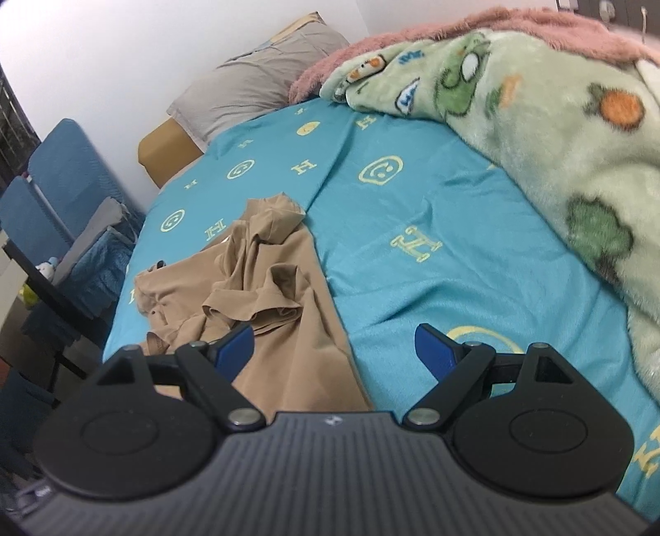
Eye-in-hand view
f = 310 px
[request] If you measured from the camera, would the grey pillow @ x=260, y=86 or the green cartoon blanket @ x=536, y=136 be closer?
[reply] Pretty sure it's the green cartoon blanket.
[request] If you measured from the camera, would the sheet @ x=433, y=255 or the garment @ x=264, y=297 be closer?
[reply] Pretty sure it's the garment.
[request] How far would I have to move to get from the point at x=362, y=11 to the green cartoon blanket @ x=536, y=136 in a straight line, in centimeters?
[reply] Roughly 123.9 centimeters.
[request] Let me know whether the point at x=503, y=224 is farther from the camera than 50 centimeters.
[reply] no
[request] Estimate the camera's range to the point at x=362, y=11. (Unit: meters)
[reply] 1.020 meters, roughly.
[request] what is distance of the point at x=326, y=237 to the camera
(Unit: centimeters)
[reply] 38.3 centimeters from the camera.
